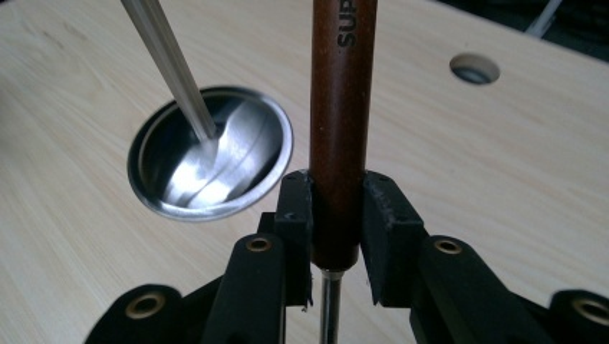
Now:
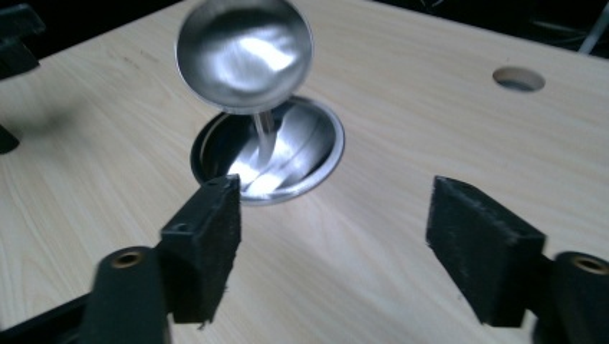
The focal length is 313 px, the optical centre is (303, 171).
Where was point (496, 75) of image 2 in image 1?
[453, 63]
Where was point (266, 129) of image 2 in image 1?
[208, 134]
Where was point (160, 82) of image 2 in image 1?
[89, 67]
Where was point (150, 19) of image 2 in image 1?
out of view
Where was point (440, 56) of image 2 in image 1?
[398, 39]
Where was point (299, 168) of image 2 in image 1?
[245, 177]
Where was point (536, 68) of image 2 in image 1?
[493, 55]
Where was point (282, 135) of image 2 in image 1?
[226, 139]
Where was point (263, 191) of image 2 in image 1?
[206, 205]
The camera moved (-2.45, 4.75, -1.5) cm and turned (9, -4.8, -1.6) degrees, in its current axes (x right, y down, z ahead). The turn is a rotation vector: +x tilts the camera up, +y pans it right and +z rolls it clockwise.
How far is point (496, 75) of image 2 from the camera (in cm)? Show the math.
In image 1: (453, 63)
Lens distortion: small
Without the rotation = (453, 63) rotated by (-9, 4.8, 1.6) degrees = (482, 117)
Parallax in y = 117 - 75 = 42 px
Pixels from centre = 117 - 171 = -54 px
Depth = (focal length * move down - pixels from centre * move ahead) / parallax = (313 * 4.75 - (-54) * (-1.5)) / 42 = (1486.75 - 81) / 42 = 1405.75 / 42 = 33.5 cm
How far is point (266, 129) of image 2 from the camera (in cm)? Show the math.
In image 1: (208, 134)
Lens distortion: small
Without the rotation = (208, 134) rotated by (-9, 4.8, 1.6) degrees = (237, 181)
Parallax in y = 181 - 129 = 52 px
Pixels from centre = 181 - 171 = 10 px
Depth = (focal length * move down - pixels from centre * move ahead) / parallax = (313 * 4.75 - 10 * (-1.5)) / 52 = (1486.75 - (-15)) / 52 = 1501.75 / 52 = 28.9 cm
